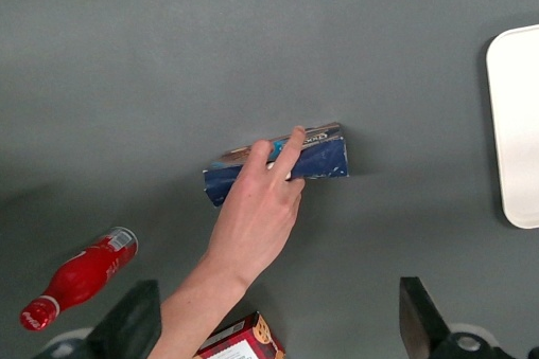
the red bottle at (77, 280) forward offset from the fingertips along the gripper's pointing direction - 0.254 meters
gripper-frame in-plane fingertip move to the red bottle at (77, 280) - Left 0.230 meters, down 0.133 meters
